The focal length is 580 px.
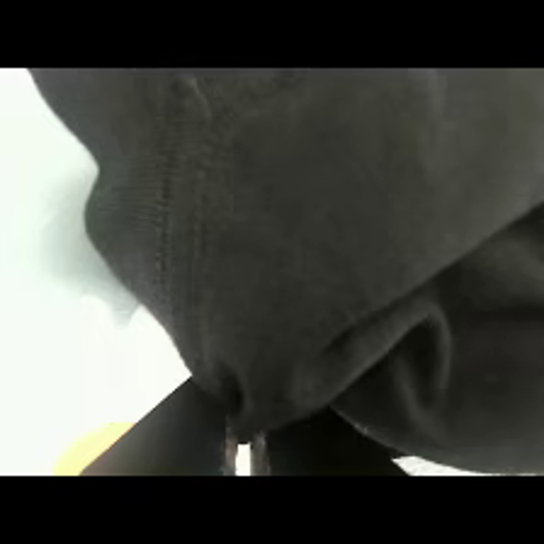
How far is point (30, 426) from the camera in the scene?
17.6cm

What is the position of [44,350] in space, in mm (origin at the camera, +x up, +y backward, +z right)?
(-20, -171, -61)

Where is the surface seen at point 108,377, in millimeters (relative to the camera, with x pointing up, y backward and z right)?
(-30, -182, -45)

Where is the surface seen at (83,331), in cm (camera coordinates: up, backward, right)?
(-1.5, -17.5, -5.1)

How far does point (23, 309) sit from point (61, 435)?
0.142ft

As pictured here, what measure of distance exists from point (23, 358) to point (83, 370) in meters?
0.018

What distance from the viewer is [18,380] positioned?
17.0 centimetres

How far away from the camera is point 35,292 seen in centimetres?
16.6

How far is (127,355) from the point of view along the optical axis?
7.15 inches

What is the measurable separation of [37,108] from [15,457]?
103 mm

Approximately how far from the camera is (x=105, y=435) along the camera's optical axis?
187 millimetres

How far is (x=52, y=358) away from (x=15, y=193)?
1.96 inches

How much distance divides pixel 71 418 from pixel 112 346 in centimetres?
2.6

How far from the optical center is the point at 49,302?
16.8cm

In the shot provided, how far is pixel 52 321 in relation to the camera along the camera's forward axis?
170mm

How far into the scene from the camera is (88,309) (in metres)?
0.173

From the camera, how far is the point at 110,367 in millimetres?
181
